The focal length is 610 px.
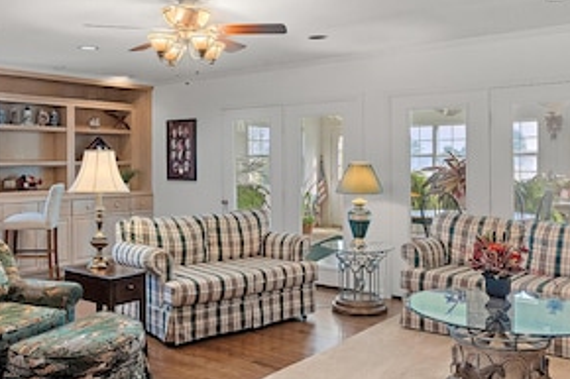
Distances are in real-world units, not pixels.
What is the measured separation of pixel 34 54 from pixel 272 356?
12.8 feet

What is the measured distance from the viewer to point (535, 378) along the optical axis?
319 cm

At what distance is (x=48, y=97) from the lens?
23.7 ft

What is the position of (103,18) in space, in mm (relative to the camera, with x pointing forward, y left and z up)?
(4506, 1367, 1283)

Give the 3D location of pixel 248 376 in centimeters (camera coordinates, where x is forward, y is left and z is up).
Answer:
(380, 23, -115)

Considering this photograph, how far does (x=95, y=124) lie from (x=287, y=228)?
298 cm

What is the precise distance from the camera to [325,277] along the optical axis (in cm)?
663

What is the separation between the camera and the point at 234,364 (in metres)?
4.04

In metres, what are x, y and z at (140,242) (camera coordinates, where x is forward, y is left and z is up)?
(4.87, 1.16, -0.42)

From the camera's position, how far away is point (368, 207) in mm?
6294

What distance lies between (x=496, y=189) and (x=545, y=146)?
0.55 meters

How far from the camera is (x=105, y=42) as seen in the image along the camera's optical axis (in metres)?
5.41

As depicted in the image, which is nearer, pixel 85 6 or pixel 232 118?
pixel 85 6

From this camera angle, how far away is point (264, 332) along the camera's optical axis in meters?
4.81

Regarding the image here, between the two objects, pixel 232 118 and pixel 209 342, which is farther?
pixel 232 118

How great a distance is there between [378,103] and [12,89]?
421cm

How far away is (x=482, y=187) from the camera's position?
18.3 feet

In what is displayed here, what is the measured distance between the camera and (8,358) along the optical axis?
302 centimetres

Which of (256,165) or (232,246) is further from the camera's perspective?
(256,165)

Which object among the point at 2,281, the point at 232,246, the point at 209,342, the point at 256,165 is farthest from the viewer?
the point at 256,165

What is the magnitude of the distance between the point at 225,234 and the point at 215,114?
2541mm

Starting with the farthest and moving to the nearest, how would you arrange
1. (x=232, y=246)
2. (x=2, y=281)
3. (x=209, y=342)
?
(x=232, y=246) > (x=209, y=342) > (x=2, y=281)

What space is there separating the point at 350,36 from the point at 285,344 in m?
2.64
